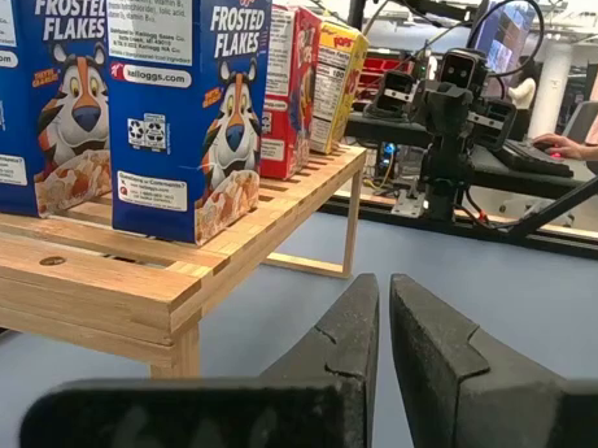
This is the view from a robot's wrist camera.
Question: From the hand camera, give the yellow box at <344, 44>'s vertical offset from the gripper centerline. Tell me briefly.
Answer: Should be 7.4 centimeters up.

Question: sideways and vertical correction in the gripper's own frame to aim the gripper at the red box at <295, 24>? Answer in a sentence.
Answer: The gripper should go 4.5 centimeters to the left and 8.2 centimeters up.

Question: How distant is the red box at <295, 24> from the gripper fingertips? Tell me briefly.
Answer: 23.2 centimeters from the fingertips.

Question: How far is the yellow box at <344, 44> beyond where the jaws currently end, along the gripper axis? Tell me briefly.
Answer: The yellow box at <344, 44> is 32.6 centimeters ahead.

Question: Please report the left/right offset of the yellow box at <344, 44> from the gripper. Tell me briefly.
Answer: Probably 1.3 centimeters to the left.

